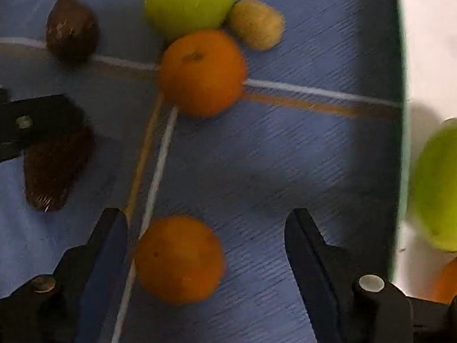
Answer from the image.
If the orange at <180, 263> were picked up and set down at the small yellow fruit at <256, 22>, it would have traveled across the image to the right.
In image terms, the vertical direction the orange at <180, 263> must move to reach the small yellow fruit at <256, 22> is up.
